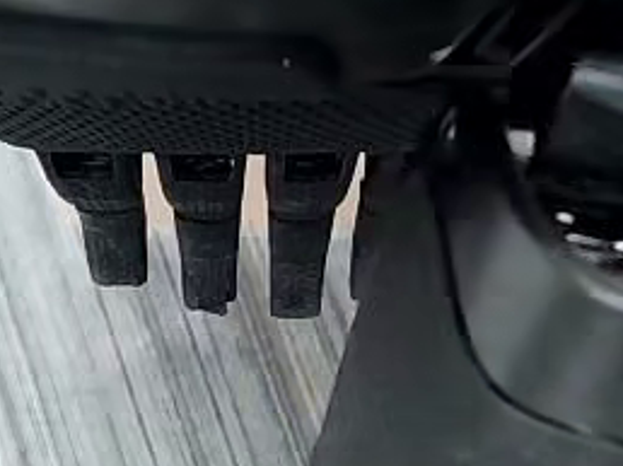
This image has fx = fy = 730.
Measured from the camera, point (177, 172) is 14 cm away.
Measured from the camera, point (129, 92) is 6 cm away.
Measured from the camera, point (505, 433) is 6 cm away.
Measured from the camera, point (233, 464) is 55 cm away.
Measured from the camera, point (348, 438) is 7 cm away.
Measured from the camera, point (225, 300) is 20 cm away.
